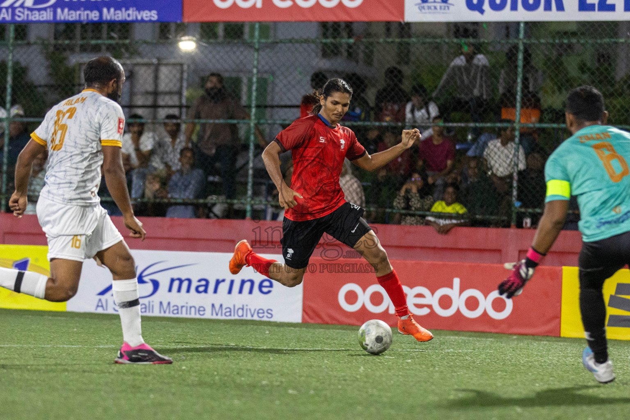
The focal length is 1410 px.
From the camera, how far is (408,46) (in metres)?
25.8

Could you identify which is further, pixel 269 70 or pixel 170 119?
pixel 269 70

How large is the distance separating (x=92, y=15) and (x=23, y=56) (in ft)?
41.4

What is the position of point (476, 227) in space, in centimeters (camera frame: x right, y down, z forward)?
(213, 22, 1850)

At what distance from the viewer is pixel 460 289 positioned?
15906 mm

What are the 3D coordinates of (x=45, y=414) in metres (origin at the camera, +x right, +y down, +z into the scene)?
(-1.31, 0.99, 6.82)

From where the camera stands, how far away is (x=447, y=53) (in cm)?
2555

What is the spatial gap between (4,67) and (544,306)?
16.2 metres

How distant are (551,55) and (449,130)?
3.50 m

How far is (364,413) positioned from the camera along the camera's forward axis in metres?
7.11

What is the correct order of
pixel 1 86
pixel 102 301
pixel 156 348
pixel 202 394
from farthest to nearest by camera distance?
pixel 1 86 → pixel 102 301 → pixel 156 348 → pixel 202 394

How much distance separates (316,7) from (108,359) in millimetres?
9108

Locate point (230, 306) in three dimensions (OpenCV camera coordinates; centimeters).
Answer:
(-100, 114, 1673)

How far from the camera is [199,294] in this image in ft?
55.4

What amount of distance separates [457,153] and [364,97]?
1.78 meters

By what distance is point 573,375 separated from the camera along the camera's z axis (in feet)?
32.1

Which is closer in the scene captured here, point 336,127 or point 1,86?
point 336,127

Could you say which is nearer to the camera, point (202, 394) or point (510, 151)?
point (202, 394)

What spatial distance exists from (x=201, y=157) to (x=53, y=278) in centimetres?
1125

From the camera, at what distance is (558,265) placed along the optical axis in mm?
17891

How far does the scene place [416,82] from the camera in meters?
22.0

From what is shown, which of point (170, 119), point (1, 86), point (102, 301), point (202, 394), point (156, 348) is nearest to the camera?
point (202, 394)

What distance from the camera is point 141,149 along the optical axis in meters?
20.8
